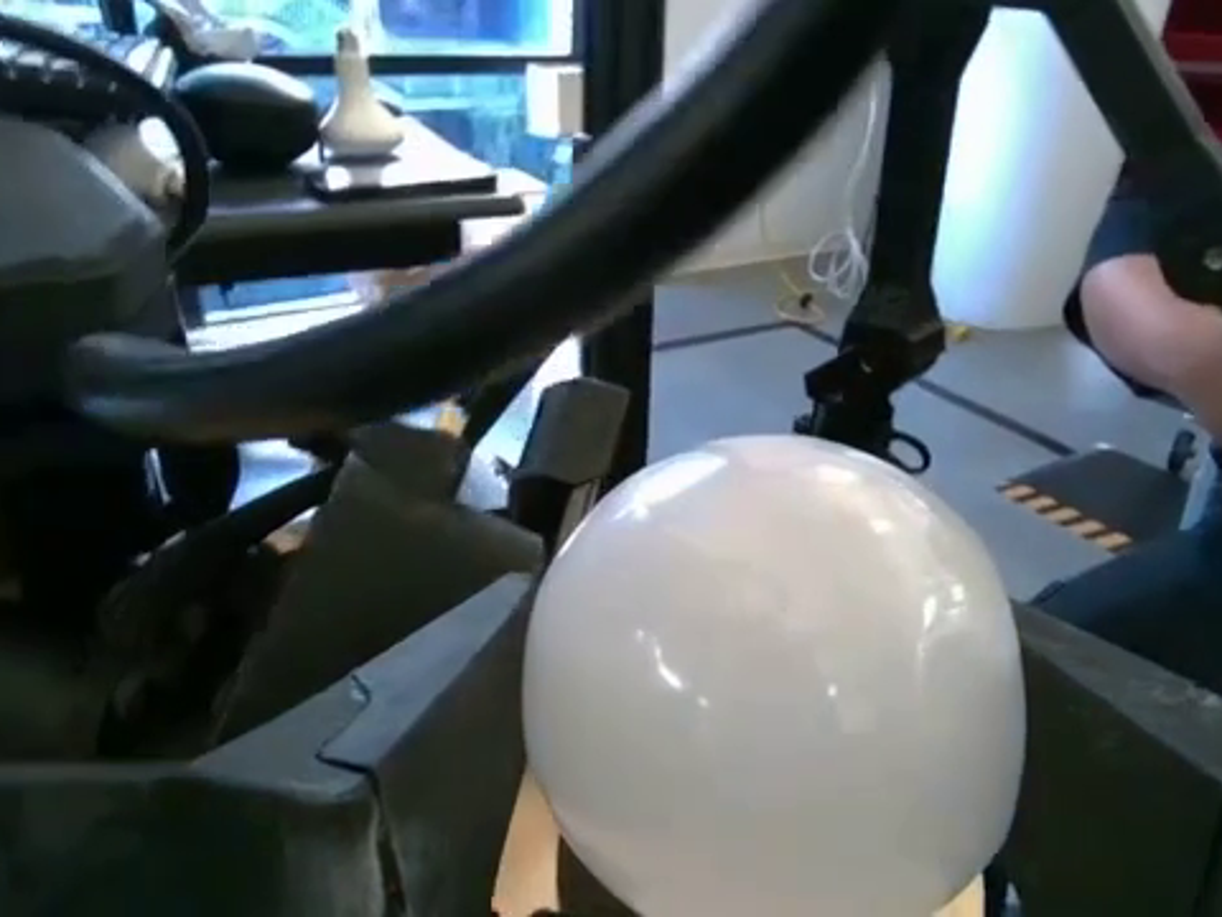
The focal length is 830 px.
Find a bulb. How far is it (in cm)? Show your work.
Location: (772, 696)
Edges: (525, 676), (1019, 676)
Size in pixels = 1019 − 525 = 494 px
True size ≈ 5.0 cm
Distance from the camera = focal length × true size / size in pixels = 830 × 5.0 / 494 = 8.4 cm
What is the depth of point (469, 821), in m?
0.076
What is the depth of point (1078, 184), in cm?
251.7
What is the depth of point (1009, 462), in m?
1.970
